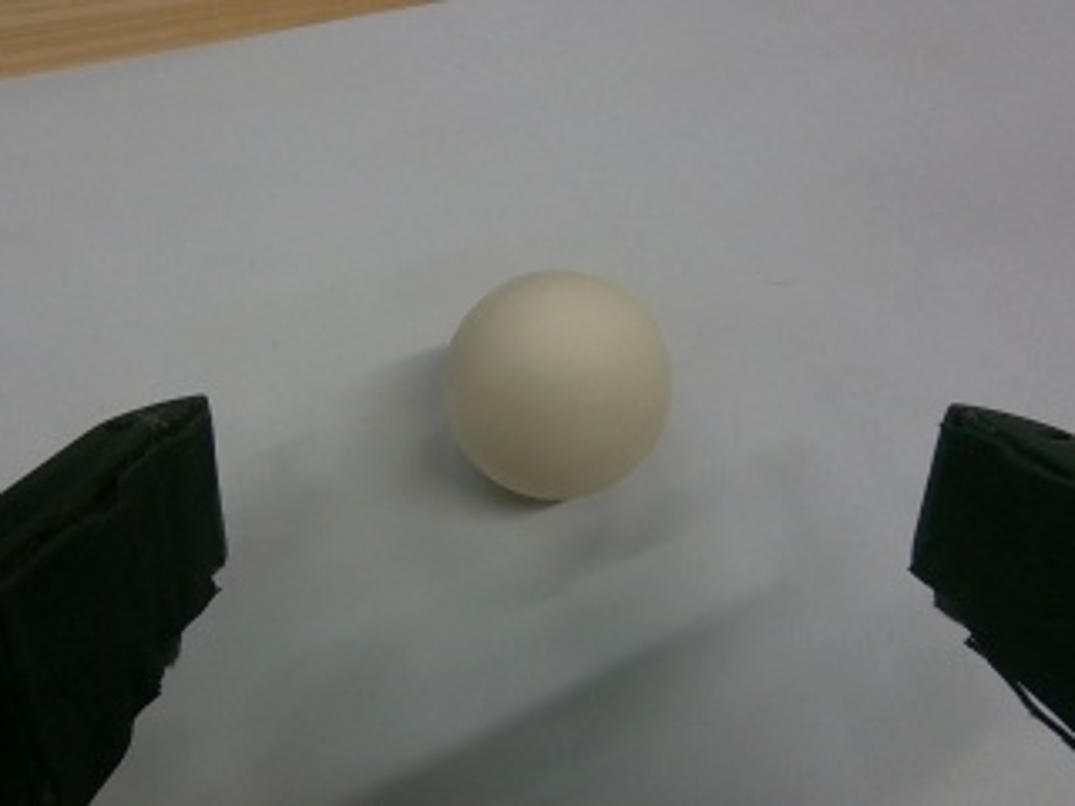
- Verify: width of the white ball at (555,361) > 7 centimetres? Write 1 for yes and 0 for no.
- 0
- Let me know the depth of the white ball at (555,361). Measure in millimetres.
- Approx. 114 millimetres.
